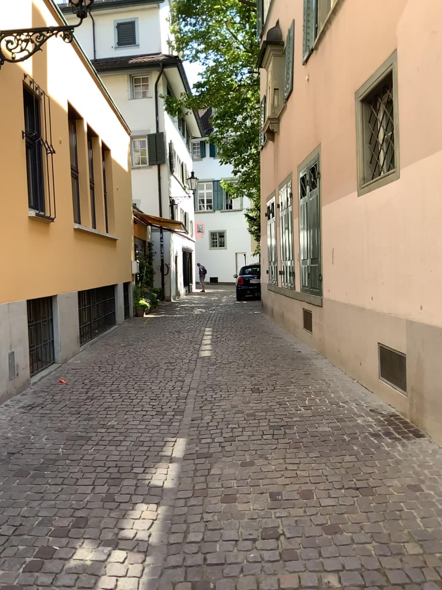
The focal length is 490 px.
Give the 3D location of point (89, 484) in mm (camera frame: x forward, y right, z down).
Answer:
(3264, -882, 1272)

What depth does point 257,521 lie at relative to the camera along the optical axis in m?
2.75

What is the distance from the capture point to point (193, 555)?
8.15 feet

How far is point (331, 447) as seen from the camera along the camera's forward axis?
3.72 metres

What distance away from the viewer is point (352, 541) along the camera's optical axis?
250 cm

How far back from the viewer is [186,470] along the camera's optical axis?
3463mm

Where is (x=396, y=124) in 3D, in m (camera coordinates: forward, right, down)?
(4.23, 1.50, -1.46)

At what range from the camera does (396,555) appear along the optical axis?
2.37 meters

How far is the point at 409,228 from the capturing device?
13.5 ft

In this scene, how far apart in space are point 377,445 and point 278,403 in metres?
1.34

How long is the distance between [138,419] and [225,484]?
155 centimetres

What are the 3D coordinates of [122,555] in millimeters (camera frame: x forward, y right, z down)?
(2498, -510, 1338)

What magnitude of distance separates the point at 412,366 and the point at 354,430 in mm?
744

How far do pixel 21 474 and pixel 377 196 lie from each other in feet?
12.7

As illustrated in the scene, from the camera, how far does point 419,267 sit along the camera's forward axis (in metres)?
3.97

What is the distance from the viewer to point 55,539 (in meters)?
2.64

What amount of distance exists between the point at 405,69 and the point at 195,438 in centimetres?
349
